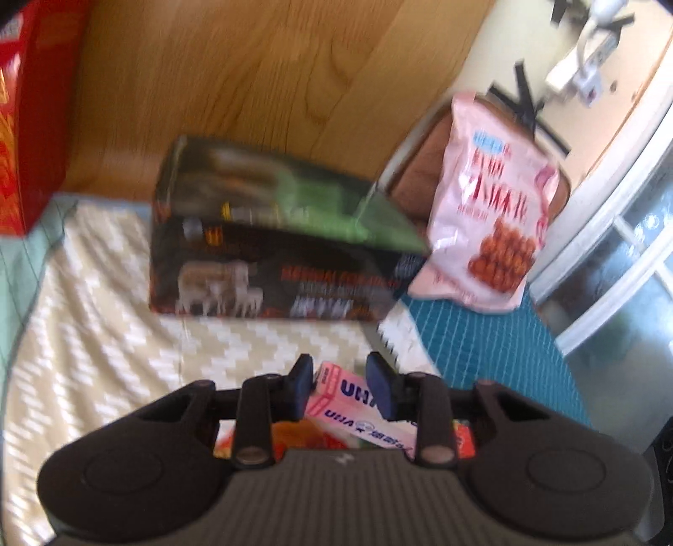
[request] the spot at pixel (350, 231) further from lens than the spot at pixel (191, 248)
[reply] Yep.
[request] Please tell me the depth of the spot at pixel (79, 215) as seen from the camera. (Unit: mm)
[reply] About 188 mm.
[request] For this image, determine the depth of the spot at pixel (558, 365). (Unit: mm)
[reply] About 375 mm.
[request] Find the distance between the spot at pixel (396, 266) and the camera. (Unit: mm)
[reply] About 230 mm.
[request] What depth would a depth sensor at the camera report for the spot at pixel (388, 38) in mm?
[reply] About 215 mm.
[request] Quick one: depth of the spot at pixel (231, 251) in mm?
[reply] About 172 mm.
